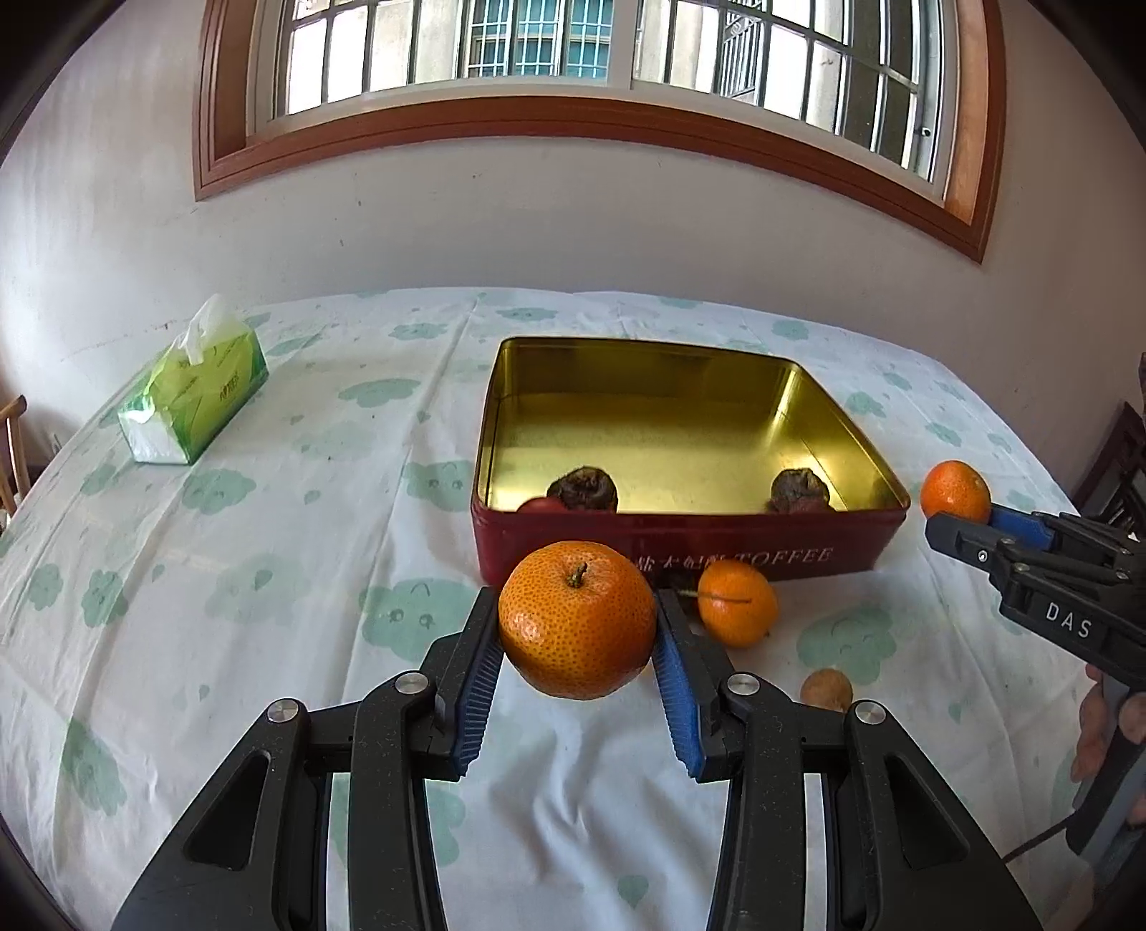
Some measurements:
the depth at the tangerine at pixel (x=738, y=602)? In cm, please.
17.2 centimeters
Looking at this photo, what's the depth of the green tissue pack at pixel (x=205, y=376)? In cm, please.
25.5 centimeters
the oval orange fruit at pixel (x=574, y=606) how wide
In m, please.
0.037 meters
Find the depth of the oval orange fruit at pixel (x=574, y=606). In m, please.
0.095 meters
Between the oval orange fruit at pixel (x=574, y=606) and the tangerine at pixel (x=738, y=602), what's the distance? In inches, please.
4.1 inches
